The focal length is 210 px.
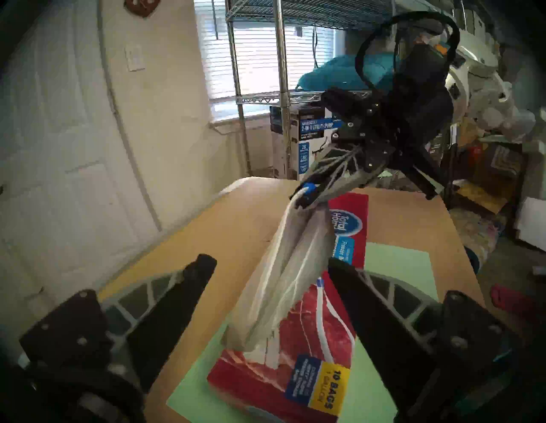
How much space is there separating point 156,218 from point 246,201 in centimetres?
84.1

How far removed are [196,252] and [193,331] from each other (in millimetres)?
130

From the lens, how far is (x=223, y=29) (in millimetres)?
859

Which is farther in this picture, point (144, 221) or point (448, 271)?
point (144, 221)

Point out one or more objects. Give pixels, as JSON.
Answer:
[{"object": "clear ziplock bag", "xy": [281, 280]}]

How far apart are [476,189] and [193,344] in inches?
87.32

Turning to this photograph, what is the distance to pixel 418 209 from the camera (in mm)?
364

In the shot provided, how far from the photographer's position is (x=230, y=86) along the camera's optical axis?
3.307 ft

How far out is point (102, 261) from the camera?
1043 millimetres

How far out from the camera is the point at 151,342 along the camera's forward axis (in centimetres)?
6.3

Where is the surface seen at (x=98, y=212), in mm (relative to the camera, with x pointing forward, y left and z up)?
(938, 876, -13)

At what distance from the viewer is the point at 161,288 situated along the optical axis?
7.8 centimetres

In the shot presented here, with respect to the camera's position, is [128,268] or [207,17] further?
[207,17]

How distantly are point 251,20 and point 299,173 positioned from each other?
2.386 ft

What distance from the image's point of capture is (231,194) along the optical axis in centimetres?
48.2

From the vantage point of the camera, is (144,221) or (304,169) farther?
(144,221)

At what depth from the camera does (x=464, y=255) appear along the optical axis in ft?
0.824

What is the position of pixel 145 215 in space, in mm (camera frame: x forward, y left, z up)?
(1054, 674, -29)
